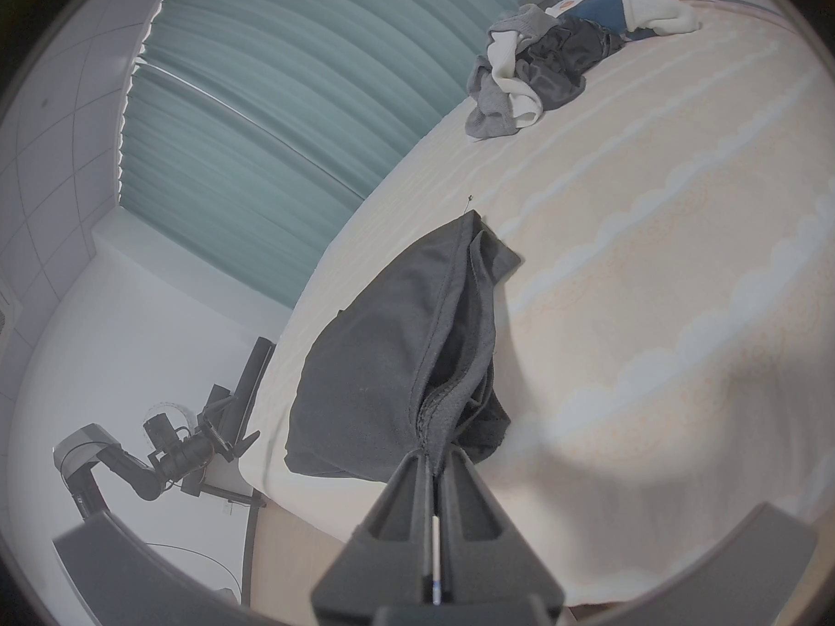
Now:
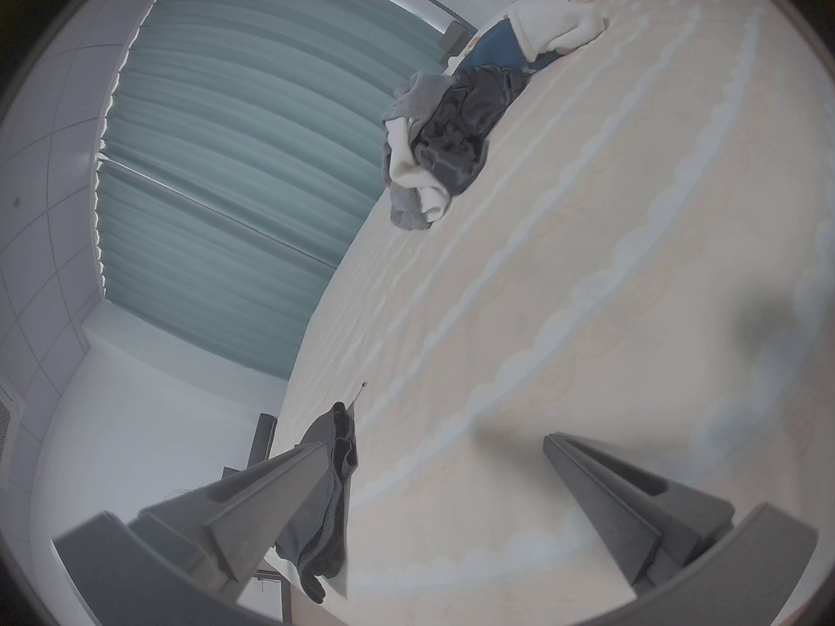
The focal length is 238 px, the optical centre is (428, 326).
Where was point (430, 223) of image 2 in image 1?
[518, 129]
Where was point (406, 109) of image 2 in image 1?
[520, 25]
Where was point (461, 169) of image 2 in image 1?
[560, 88]
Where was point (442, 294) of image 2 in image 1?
[547, 168]
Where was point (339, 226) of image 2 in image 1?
[376, 157]
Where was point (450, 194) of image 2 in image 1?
[544, 108]
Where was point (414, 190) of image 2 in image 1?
[508, 96]
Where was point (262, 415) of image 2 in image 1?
[260, 339]
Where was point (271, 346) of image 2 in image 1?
[282, 271]
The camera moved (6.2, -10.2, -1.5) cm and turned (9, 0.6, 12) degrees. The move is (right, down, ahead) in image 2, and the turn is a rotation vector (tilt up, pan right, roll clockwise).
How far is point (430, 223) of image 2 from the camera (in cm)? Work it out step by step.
Match in image 1: (518, 129)
Lens distortion: too large to triangulate
Depth ≈ 30.8 cm
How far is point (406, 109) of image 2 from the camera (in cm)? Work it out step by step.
Match in image 1: (520, 25)
Lens distortion: too large to triangulate
Depth ≈ 23.3 cm
